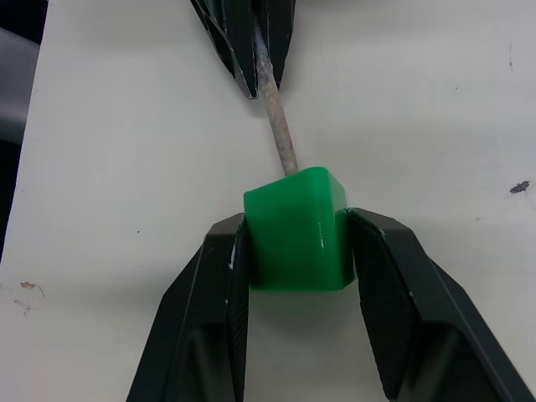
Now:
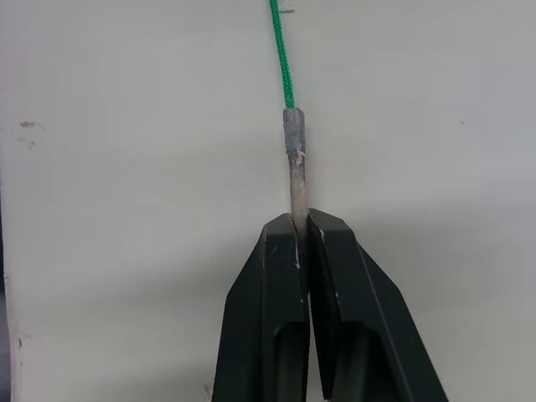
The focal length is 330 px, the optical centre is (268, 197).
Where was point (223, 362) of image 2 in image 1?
on the gripper
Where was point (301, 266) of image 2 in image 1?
on the gripper
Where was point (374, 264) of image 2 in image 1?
on the gripper
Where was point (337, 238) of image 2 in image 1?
on the gripper
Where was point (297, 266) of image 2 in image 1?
on the gripper
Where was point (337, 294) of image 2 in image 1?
on the gripper
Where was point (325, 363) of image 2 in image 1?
on the gripper
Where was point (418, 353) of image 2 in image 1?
on the gripper
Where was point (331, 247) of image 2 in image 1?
on the gripper
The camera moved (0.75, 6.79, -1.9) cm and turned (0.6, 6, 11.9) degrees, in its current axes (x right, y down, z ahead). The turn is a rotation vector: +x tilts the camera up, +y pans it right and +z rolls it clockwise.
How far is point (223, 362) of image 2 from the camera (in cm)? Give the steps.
In image 1: it moves with the camera, so can't triangulate
Depth by eye ~ 5.7 cm
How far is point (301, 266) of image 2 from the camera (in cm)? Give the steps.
In image 1: it moves with the camera, so can't triangulate
Depth by eye ~ 6.8 cm
